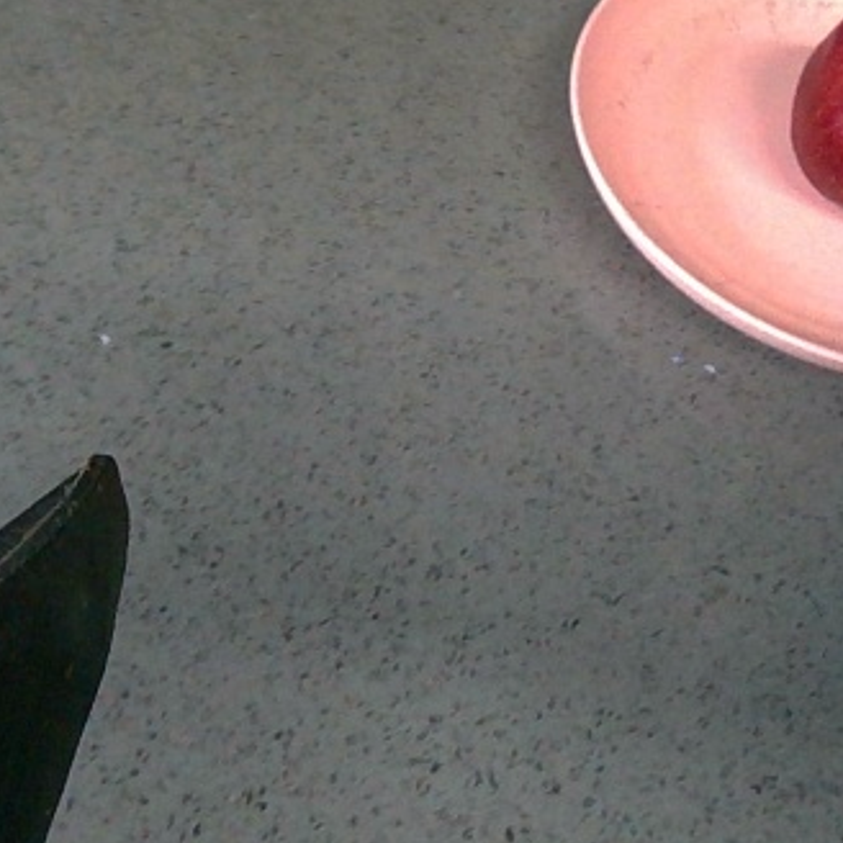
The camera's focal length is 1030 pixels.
(1) Where would the plate at (720, 145) land, bottom or top, once the image is given a quarter-turn counterclockwise?
Solution: Top.
(2) If this photo were cut into a left photo and a right photo, which one, right or left, would the plate at (720, 145) mostly fit into?
Solution: Right.
